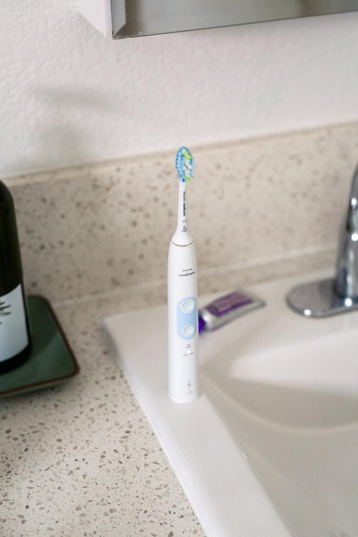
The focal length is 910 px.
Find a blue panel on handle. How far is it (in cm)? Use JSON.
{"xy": [187, 318], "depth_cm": 83.9}
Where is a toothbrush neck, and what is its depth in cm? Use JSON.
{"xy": [182, 219], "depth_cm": 80.4}
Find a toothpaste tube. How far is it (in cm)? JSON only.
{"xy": [226, 309], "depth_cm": 101.9}
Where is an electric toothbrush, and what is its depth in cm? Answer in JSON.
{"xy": [183, 295], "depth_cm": 82.9}
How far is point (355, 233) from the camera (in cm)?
100.6
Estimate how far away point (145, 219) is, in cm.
103.8
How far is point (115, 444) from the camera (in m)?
0.866
